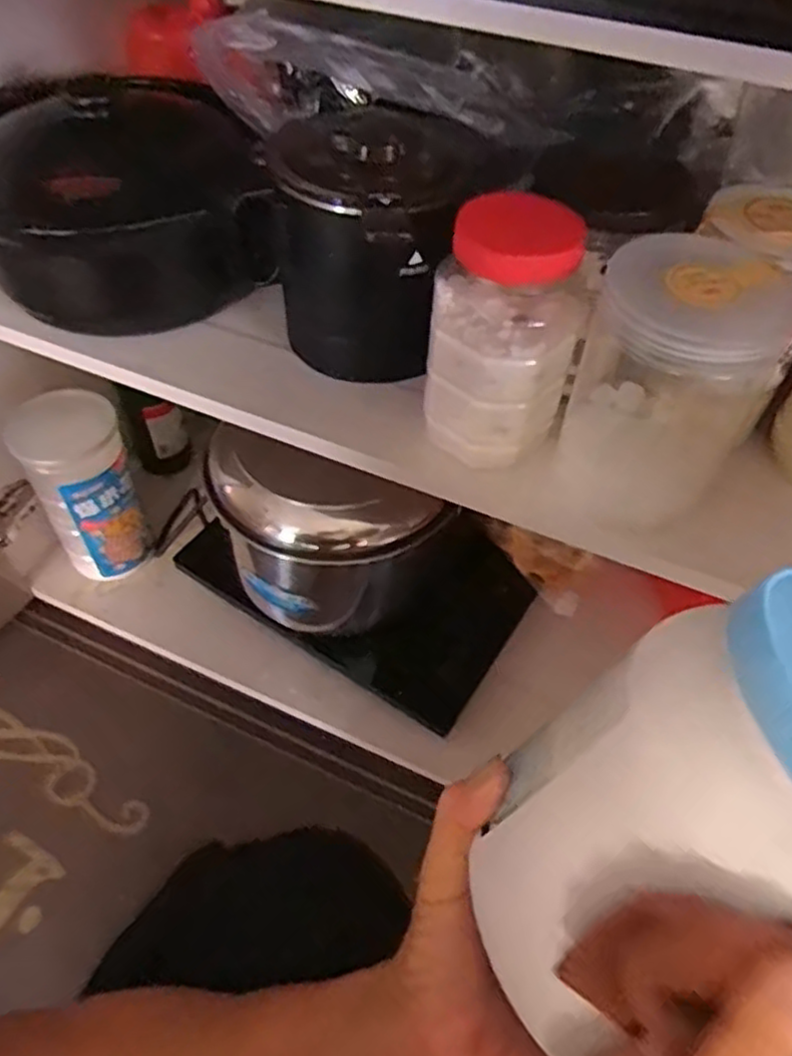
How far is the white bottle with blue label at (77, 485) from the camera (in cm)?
78.2
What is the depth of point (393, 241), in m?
0.458
